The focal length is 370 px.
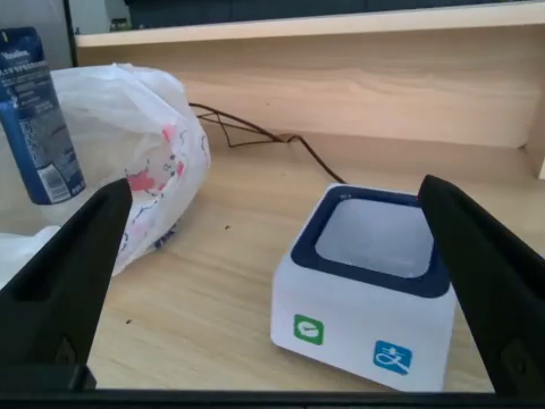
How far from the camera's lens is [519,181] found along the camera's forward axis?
42.1cm

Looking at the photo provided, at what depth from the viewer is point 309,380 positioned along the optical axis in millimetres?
218

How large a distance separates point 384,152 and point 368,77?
0.111m

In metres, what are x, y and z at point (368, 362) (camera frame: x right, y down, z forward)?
(0.051, 0.085, 0.203)

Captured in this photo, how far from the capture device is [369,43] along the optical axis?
51.0 cm

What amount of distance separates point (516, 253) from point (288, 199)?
328 millimetres

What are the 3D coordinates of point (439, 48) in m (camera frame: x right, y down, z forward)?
(0.211, -0.198, 0.479)

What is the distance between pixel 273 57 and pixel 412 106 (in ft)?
0.718

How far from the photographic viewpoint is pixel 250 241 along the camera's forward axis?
13.58 inches

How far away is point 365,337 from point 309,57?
0.455 meters

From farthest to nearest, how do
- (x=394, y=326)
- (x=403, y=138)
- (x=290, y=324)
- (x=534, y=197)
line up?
(x=403, y=138)
(x=534, y=197)
(x=290, y=324)
(x=394, y=326)

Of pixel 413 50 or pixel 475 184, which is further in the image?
pixel 413 50

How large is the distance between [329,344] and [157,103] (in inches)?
13.45

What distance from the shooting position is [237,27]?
1.608 ft

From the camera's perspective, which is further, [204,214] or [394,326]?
[204,214]

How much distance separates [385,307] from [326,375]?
0.062 metres

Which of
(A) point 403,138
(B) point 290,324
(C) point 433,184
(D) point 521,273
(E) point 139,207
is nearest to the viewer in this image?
(D) point 521,273

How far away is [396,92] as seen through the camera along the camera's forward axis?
52.8 cm

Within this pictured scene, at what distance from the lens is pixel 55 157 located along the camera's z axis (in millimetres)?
372

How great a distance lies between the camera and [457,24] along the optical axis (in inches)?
15.47

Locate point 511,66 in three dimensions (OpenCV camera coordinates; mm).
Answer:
(285, -165, 458)

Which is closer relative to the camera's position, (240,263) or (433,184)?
(433,184)

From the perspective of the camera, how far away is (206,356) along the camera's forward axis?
0.235 metres
